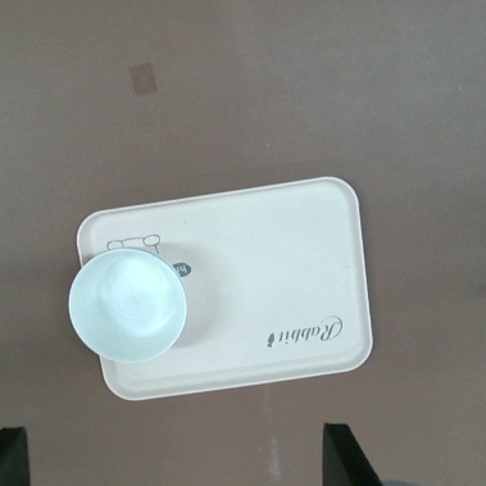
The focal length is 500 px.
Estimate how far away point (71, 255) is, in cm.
54.7
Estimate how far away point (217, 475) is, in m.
0.589
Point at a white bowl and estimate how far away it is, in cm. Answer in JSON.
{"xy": [126, 298], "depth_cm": 53.7}
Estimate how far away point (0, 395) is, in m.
0.575
